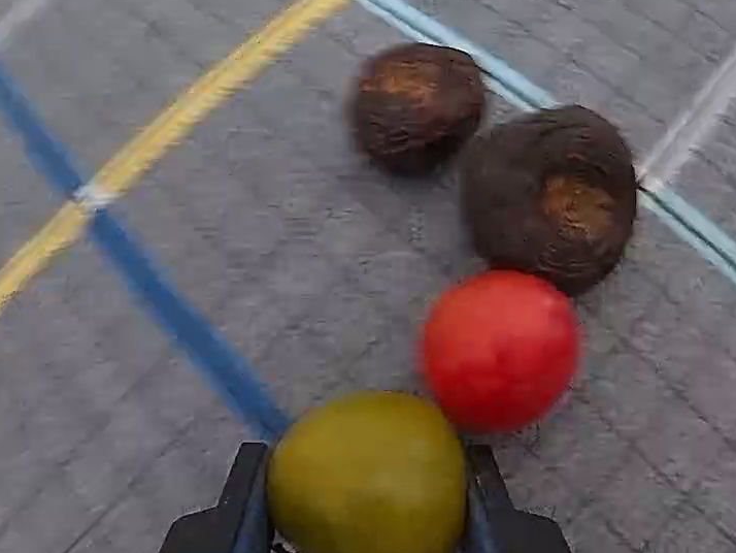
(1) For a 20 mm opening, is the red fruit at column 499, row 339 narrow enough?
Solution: nope
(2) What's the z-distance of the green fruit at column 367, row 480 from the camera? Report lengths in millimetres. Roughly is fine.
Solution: around 102 mm
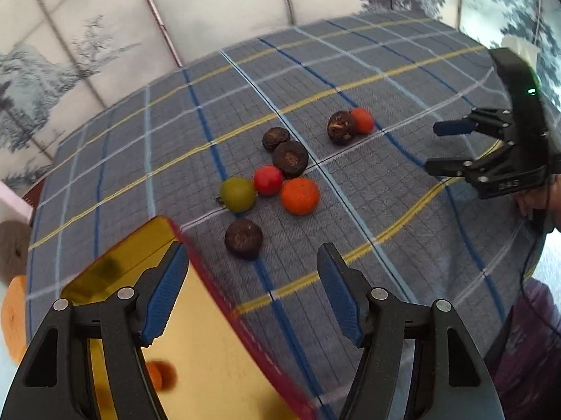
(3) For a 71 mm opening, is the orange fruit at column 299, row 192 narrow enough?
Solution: yep
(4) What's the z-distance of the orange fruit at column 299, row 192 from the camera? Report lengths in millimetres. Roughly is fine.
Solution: around 218 mm
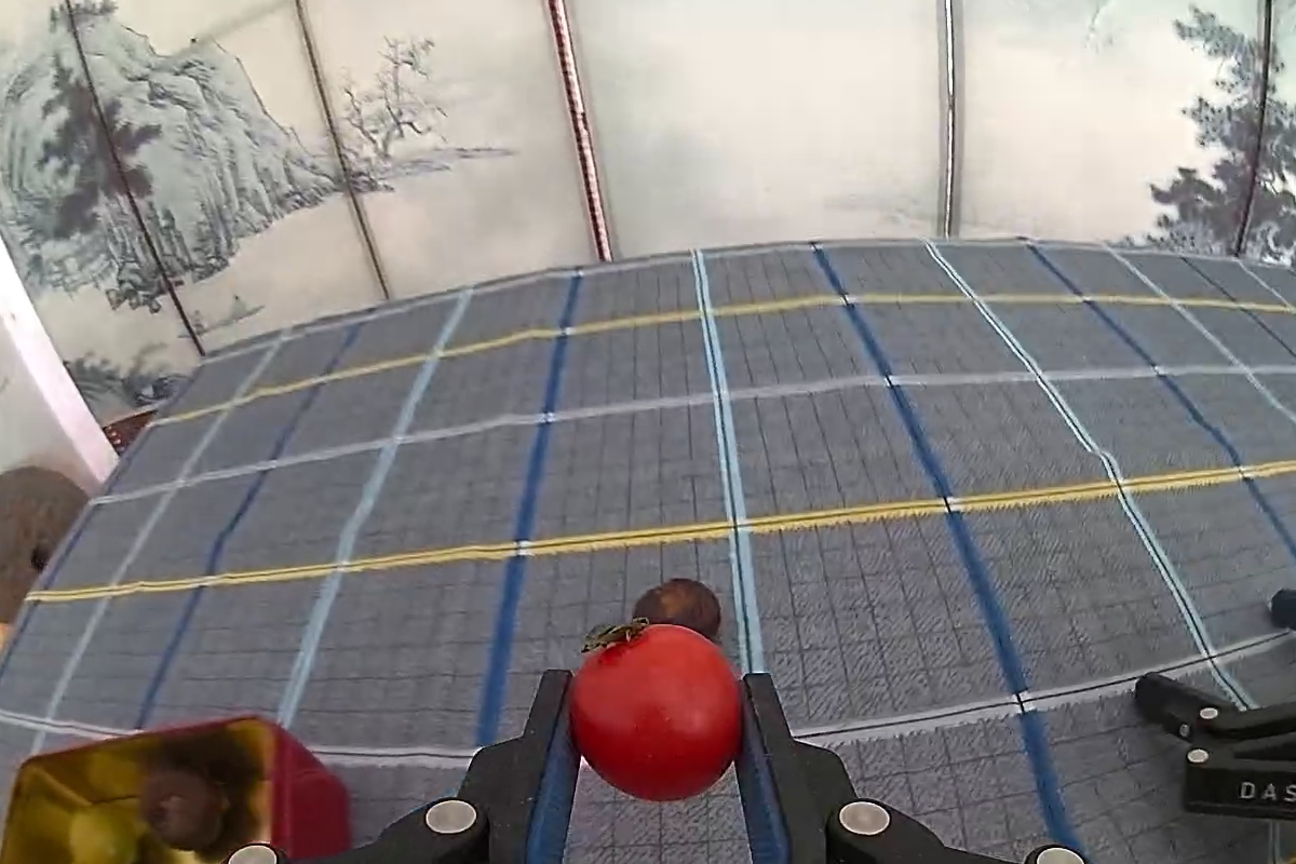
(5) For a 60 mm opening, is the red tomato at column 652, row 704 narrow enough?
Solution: yep
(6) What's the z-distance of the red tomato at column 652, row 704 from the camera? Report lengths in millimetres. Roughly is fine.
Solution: around 97 mm
